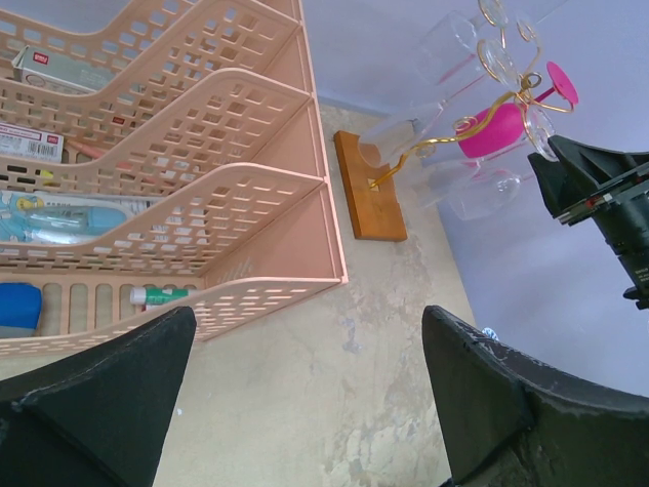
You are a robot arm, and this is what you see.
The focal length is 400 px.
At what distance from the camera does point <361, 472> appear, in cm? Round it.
around 55 cm
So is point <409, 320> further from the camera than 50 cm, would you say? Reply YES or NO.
YES
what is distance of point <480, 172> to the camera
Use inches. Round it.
around 25 in
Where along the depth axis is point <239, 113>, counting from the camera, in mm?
around 343 mm
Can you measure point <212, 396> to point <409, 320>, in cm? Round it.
around 38 cm
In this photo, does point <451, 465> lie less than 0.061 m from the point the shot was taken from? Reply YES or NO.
NO
